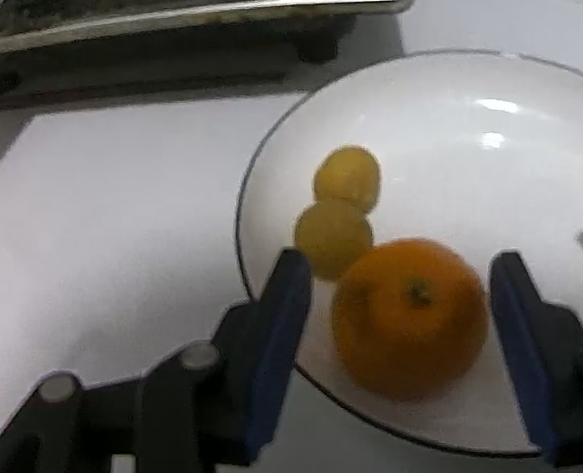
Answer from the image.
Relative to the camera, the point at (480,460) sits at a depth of 5.2 in.
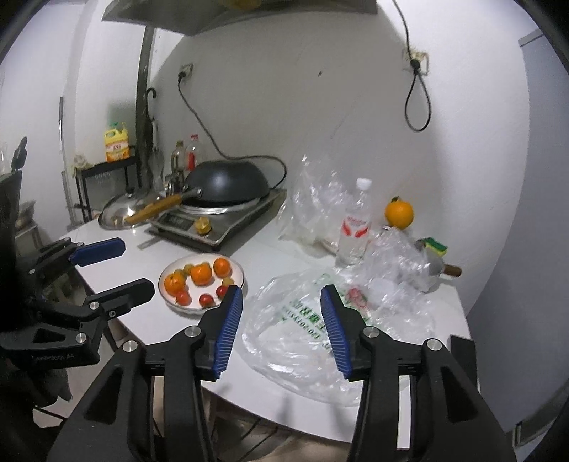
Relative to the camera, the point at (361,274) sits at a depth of 15.5 in.
